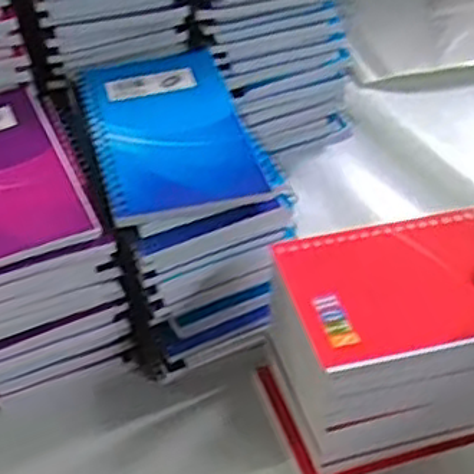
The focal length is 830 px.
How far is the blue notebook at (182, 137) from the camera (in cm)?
46.4
